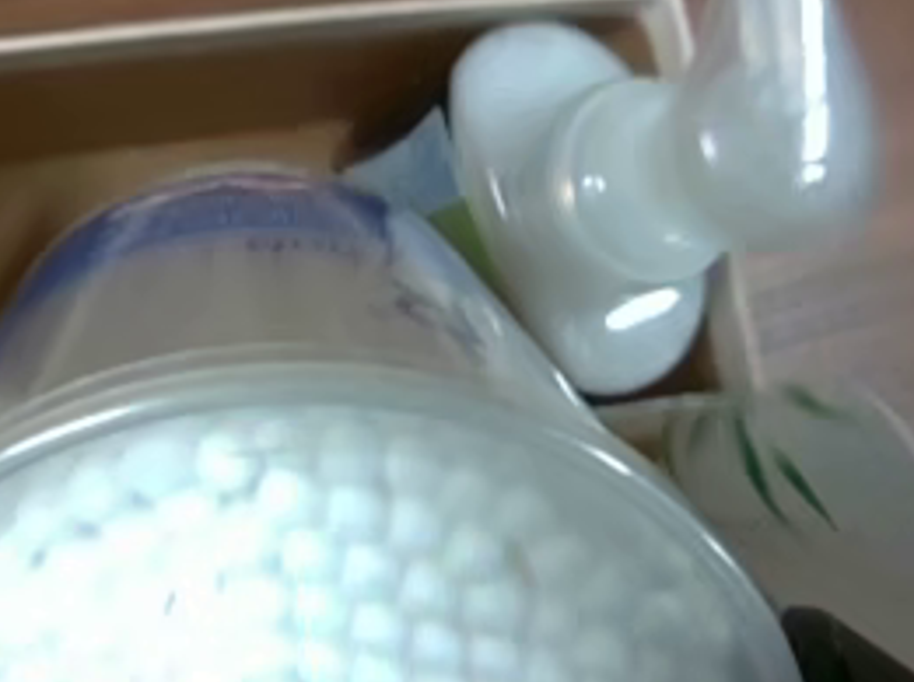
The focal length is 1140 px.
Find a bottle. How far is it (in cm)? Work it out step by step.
Position in the image: (635, 176)
Edges: (487, 253), (851, 50)
Size in the image = sqrt((851 - 487)^2 + (253 - 50)^2) = 417 px
Real size ≈ 7.8 cm
Distance from the camera = focal length * real size / size in the image = 1140 * 7.8 / 417 = 21.3 cm
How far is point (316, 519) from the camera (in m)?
0.084
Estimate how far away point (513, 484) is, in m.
0.085
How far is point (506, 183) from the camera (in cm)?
22.6
